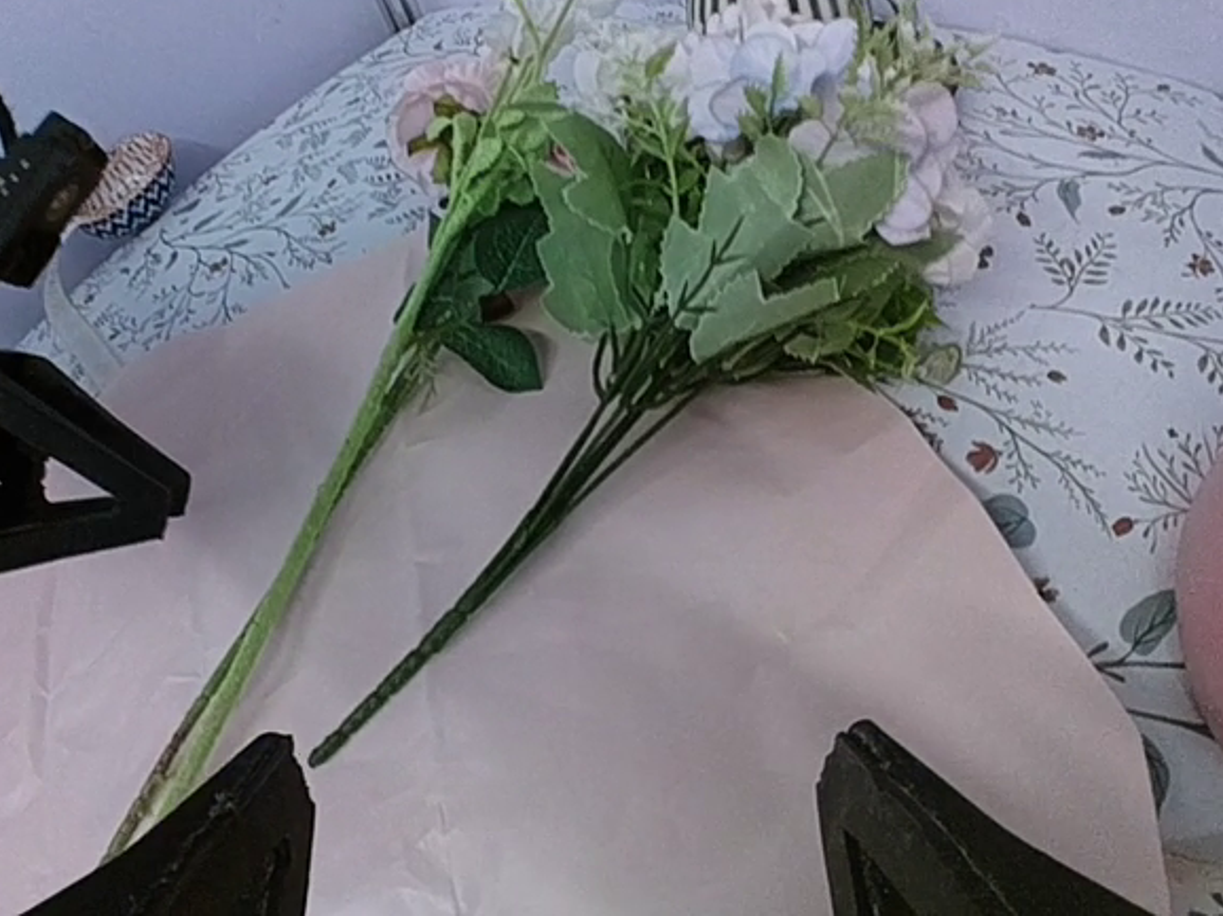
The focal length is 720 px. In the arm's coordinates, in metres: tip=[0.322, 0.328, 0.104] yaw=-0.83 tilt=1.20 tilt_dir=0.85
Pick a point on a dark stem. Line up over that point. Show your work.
Dark stem: at (479, 582)
Spot straight below the gripper: (670, 843)
Error right in the image ≈ -0.052 m
Error up in the image ≈ 0.084 m
Image right, in the arm's axes = (cos(yaw), sin(yaw)) = (cos(-0.83), sin(-0.83)) = (0.675, -0.738)
Image up, in the arm's axes = (-sin(yaw), cos(yaw)) = (0.738, 0.675)
Move = error right × image right + error up × image up = -0.052 × (0.675, -0.738) + 0.084 × (0.738, 0.675) = (0.027, 0.095) m
New position = tip + move = (0.322, 0.328) + (0.027, 0.095) = (0.349, 0.423) m
Length of the move = √(0.027² + 0.095²) = 0.099 m
Lined up before the move (within 0.02 m)? 0.099 ≥ 0.02, so no
